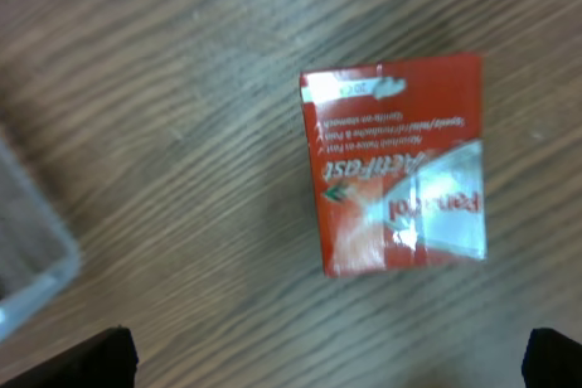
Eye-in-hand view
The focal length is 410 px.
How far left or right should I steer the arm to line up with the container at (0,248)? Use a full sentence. Measured sideways from the fingers, the position of the container is 138mm left.
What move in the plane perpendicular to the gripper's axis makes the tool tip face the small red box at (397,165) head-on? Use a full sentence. To face the small red box head-on, the hand should translate 29mm right and 16mm up.
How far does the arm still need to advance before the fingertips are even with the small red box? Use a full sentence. Along where the gripper points, the separation between its tips and the small red box is 83mm.
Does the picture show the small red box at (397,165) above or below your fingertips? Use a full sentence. The small red box at (397,165) appears above the fingertips in the picture.
